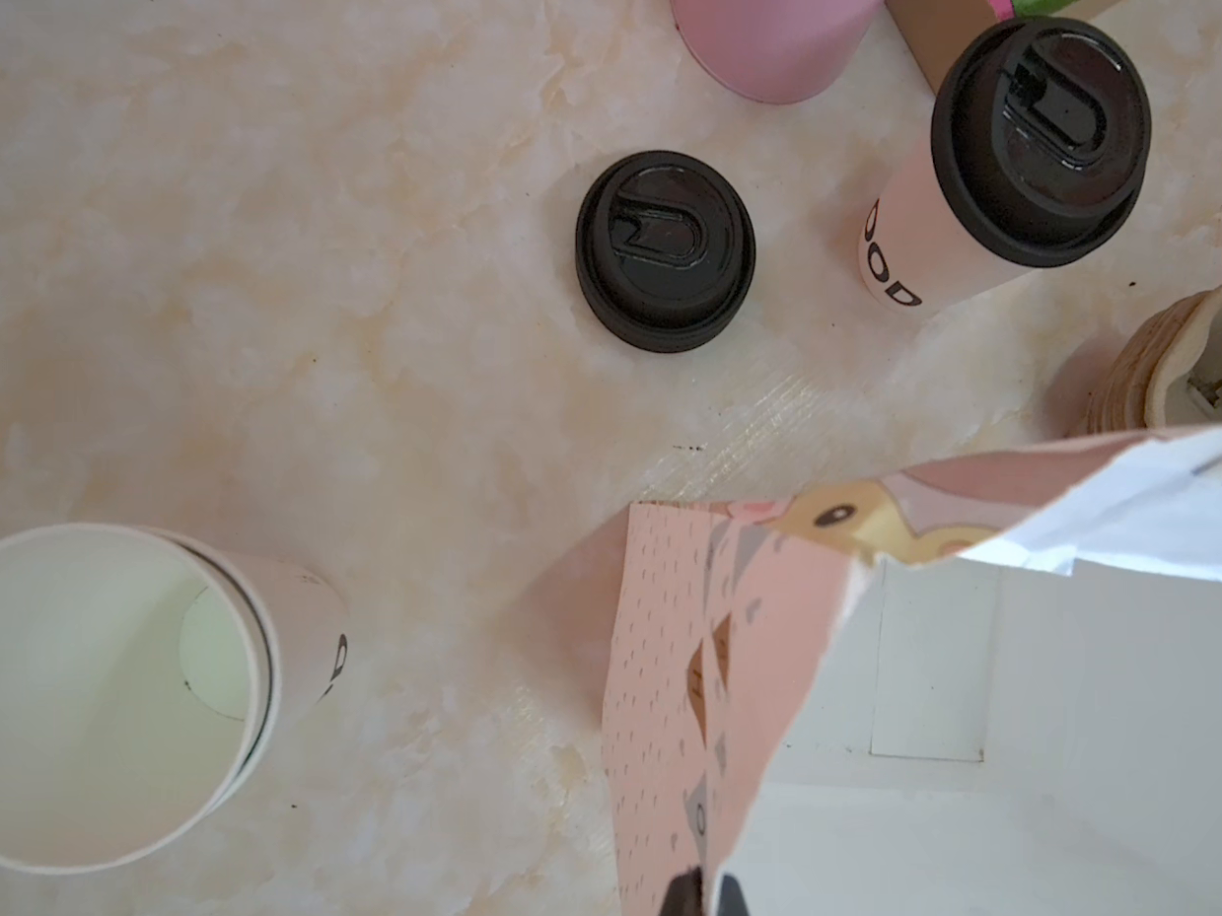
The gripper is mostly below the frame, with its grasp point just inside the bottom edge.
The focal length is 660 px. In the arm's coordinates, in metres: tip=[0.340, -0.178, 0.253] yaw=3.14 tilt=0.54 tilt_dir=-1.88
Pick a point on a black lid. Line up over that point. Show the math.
Black lid: pixel (667, 234)
Spot straight below the gripper: (617, 660)
Offset right in the picture: about 0.022 m
Offset up in the picture: about 0.192 m
Picture right, in the arm's axes = (cos(yaw), sin(yaw)) = (cos(3.14), sin(3.14)) = (-1.000, 0.002)
Picture up, in the arm's axes = (-sin(yaw), cos(yaw)) = (-0.002, -1.000)
Move = offset right * picture right + offset up * picture up = 0.022 * (-1.000, 0.002) + 0.192 * (-0.002, -1.000) = (-0.022, -0.192) m
Goal = tip + move = (0.340, -0.178) + (-0.022, -0.192) = (0.318, -0.370) m
Distance to move = sqrt((-0.022)^2 + (-0.192)^2) = 0.193 m
Lined up before the move (within 0.02 m)? 0.193 >= 0.02, so no
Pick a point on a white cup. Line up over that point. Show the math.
White cup: pixel (107, 657)
Spot straight below the gripper: (617, 660)
Offset right in the picture: about -0.186 m
Offset up in the picture: about 0.016 m
Picture right, in the arm's axes = (cos(yaw), sin(yaw)) = (cos(3.14), sin(3.14)) = (-1.000, 0.002)
Picture up, in the arm's axes = (-sin(yaw), cos(yaw)) = (-0.002, -1.000)
Move = offset right * picture right + offset up * picture up = -0.186 * (-1.000, 0.002) + 0.016 * (-0.002, -1.000) = (0.186, -0.016) m
Goal = tip + move = (0.340, -0.178) + (0.186, -0.016) = (0.526, -0.194) m
Distance to move = sqrt(0.186^2 + (-0.016)^2) = 0.187 m
Lined up before the move (within 0.02 m)? 0.187 >= 0.02, so no
